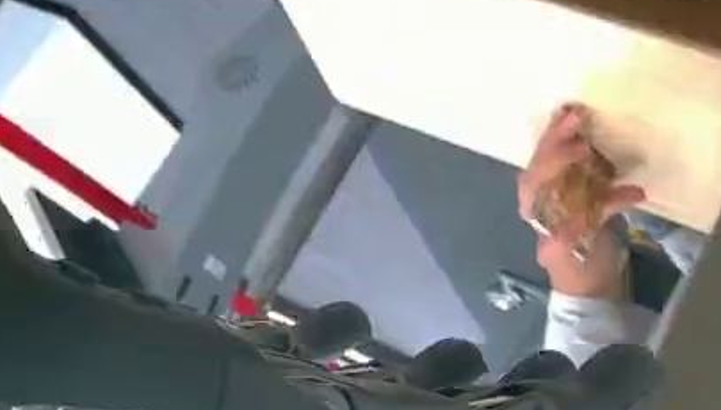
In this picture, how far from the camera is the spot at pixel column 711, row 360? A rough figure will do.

0.36 meters

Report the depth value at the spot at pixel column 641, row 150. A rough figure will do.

0.55 meters

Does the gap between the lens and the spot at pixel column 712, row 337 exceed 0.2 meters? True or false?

True

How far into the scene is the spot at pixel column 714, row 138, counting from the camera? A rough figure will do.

0.49 meters

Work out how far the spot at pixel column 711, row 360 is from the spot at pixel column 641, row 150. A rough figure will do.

0.23 meters

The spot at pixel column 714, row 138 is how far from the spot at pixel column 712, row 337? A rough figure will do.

0.17 meters

